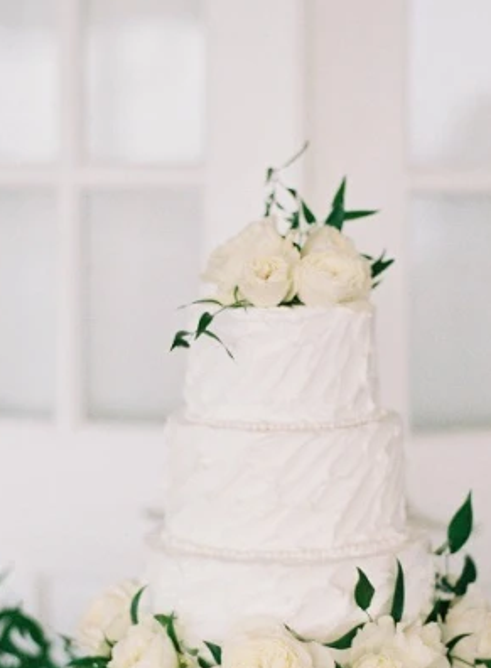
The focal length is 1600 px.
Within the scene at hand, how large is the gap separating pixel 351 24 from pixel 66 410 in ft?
2.58

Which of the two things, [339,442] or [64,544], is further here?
[64,544]

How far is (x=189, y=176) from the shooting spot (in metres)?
2.61

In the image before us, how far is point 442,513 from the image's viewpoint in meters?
2.62

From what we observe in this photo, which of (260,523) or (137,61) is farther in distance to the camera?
(137,61)

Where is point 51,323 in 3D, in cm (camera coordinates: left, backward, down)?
(34, -279, -2)

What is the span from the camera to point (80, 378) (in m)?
2.69

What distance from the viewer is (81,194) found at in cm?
269

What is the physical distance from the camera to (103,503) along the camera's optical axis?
2.66 meters

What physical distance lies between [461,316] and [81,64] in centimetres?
77

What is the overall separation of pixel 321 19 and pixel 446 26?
0.90 feet

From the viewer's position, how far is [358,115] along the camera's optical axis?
2.57m

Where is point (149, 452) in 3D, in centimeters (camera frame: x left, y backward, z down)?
(16, -264, 20)

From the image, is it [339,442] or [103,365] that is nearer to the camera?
[339,442]

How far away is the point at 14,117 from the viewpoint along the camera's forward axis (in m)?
2.79

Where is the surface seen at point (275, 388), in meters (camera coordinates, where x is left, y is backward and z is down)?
(-0.03, -1.60, 0.06)

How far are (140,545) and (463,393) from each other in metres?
0.61

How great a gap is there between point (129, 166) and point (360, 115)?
0.39 meters

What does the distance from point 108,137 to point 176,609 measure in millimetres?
1319

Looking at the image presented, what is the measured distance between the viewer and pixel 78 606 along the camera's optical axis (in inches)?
106

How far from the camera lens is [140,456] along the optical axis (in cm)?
264
